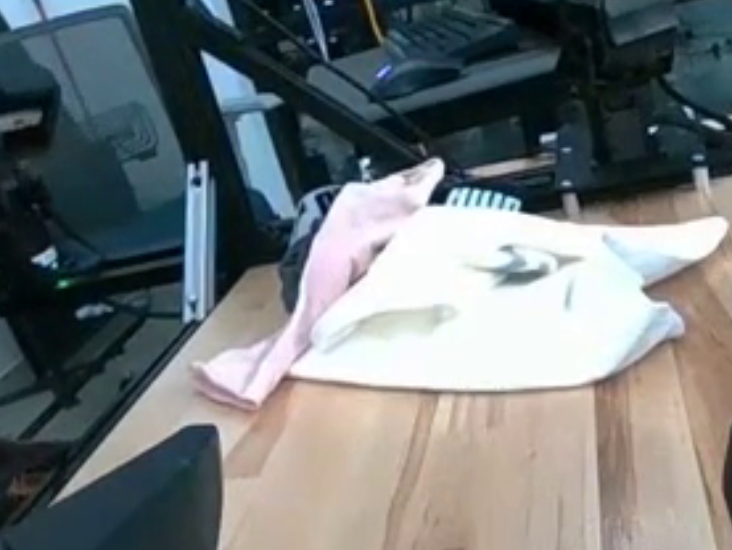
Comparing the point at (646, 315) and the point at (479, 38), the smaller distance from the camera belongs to the point at (646, 315).
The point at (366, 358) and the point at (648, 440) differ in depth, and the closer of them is the point at (648, 440).
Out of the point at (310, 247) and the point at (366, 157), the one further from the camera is the point at (366, 157).
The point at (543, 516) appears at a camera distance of 0.369 metres.
